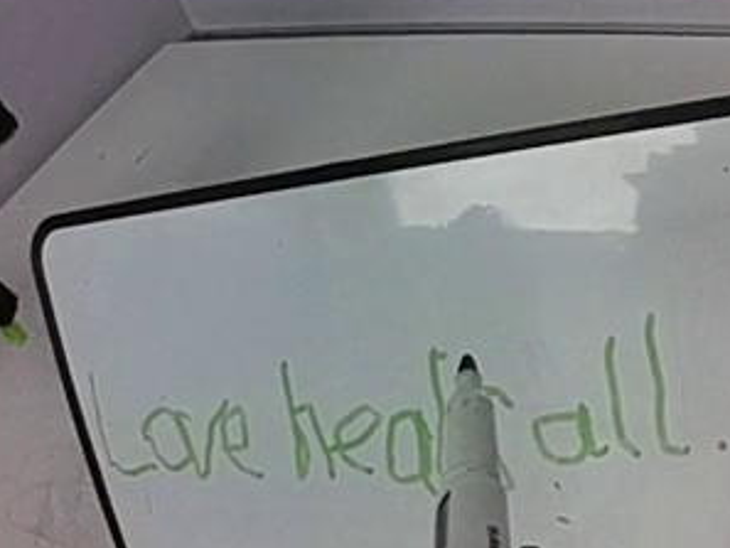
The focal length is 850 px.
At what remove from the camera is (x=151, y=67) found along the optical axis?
936 mm

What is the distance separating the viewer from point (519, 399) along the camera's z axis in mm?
267

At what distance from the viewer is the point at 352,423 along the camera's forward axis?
0.965 ft

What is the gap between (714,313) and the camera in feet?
0.77

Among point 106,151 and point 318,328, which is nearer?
point 318,328

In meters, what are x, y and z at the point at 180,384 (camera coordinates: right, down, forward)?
(-0.071, 0.043, 0.321)

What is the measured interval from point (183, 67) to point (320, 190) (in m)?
0.68

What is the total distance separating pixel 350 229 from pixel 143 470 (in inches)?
5.75

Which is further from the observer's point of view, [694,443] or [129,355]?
[129,355]

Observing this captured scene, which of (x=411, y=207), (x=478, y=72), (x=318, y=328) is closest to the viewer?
(x=411, y=207)

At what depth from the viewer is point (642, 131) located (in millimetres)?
231

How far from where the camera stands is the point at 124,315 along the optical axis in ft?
1.06

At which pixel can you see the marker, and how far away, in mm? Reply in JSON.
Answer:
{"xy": [468, 463], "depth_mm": 118}

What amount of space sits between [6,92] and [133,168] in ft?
0.67

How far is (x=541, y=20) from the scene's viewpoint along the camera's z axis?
71.8 centimetres

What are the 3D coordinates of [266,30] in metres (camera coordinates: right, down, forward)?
(-0.116, -0.276, 0.941)

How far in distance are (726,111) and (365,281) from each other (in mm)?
126

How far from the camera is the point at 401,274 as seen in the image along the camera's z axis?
0.893ft
